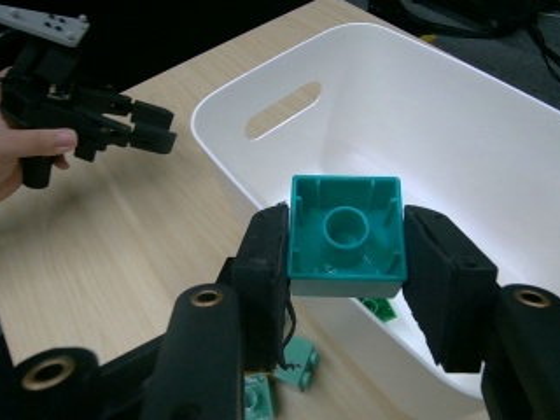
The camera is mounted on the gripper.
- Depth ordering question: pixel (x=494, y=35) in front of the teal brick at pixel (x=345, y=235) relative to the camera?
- No.
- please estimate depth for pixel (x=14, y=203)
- 0.443m.
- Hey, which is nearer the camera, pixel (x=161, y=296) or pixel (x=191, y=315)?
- Pixel (x=191, y=315).
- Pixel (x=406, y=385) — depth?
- 0.202m.
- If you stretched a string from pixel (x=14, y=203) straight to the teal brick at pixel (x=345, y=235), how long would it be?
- 0.454m.
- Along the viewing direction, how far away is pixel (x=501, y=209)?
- 0.300m.
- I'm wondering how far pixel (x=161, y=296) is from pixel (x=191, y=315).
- 0.307m.
